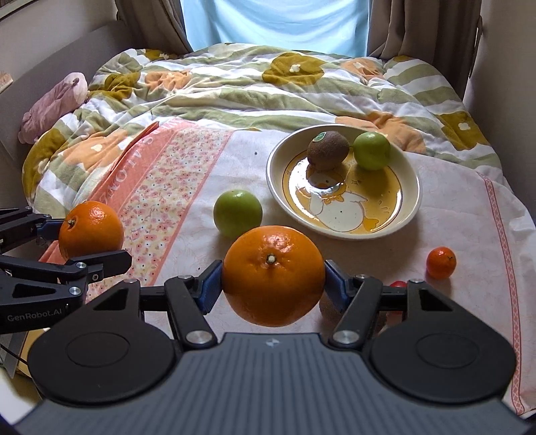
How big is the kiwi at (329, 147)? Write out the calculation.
True span: about 5.8 cm
Endpoints: (311, 165), (343, 135)
Span in pixels = sqrt((343 - 311)^2 + (165 - 135)^2) = 44 px
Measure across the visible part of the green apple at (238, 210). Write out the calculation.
True span: about 5.2 cm
Endpoints: (215, 223), (258, 200)
Span in pixels = sqrt((258 - 215)^2 + (223 - 200)^2) = 49 px
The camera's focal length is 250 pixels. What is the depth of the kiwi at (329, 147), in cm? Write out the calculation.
Depth = focal length * true span / span in pixels = 250 * 5.8 / 44 = 33.0 cm
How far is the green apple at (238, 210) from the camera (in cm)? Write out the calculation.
Depth = focal length * true span / span in pixels = 250 * 5.2 / 49 = 26.5 cm
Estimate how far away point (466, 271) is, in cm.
22.8
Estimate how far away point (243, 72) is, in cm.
94.1
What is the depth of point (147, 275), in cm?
25.5
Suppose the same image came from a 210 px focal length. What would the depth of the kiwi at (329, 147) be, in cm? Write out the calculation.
Depth = focal length * true span / span in pixels = 210 * 5.8 / 44 = 27.7 cm
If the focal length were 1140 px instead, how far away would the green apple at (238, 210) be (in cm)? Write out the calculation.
Depth = focal length * true span / span in pixels = 1140 * 5.2 / 49 = 121.0 cm
